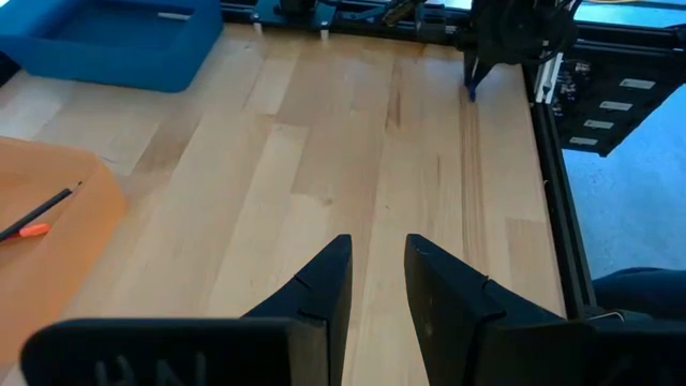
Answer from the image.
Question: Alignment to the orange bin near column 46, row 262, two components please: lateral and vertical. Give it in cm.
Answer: 26.6 cm to the left, then 9.7 cm down

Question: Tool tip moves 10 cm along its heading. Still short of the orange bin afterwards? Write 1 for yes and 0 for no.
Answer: 1

